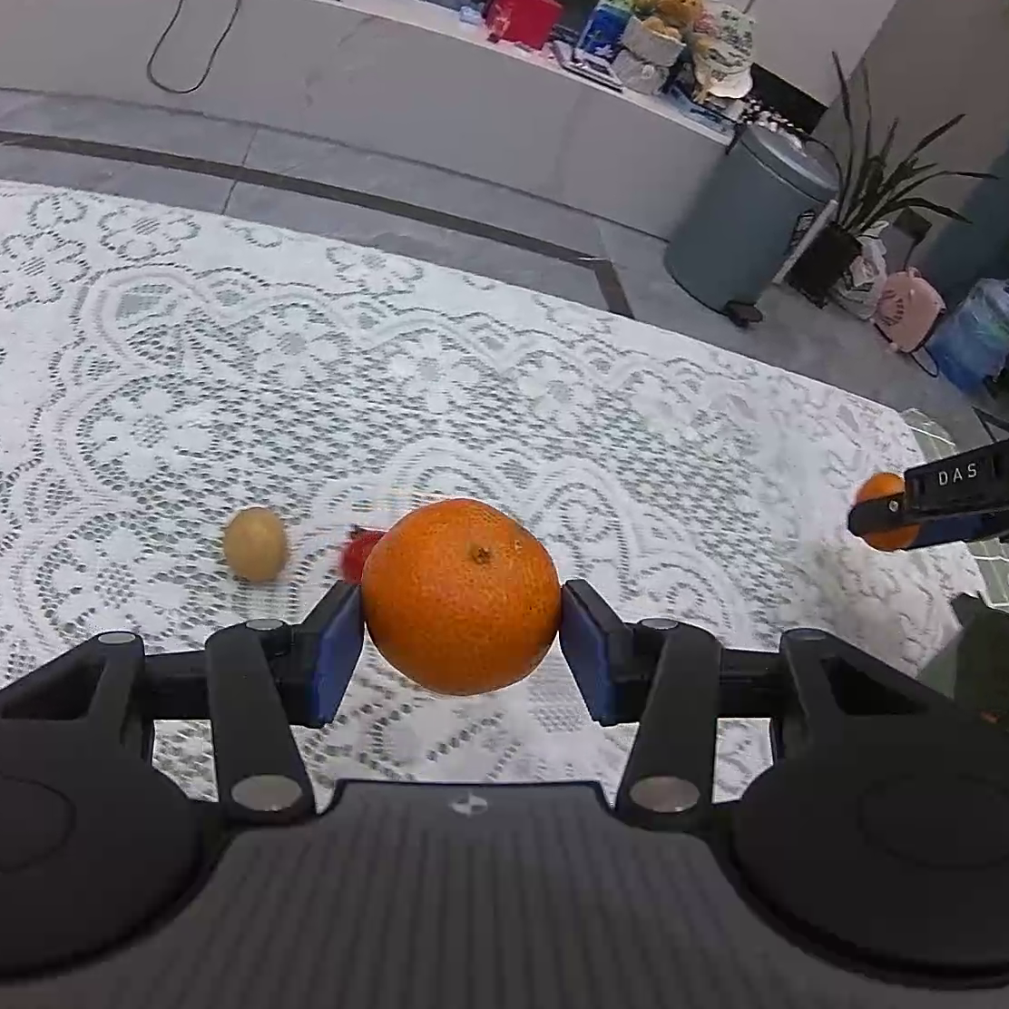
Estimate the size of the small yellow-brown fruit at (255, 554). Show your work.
True size: about 2.8 cm
Opposite edges: (255, 507), (255, 582)
Size in the image = 582 - 507 = 75 px
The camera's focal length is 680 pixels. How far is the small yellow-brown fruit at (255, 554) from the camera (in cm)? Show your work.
Distance = focal length * true size / size in the image = 680 * 2.8 / 75 = 25.4 cm
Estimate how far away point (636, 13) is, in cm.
136.6
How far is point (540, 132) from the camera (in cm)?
139.1
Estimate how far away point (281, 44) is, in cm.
117.5
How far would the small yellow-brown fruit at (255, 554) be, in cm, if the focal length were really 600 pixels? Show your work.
Distance = focal length * true size / size in the image = 600 * 2.8 / 75 = 22.4 cm
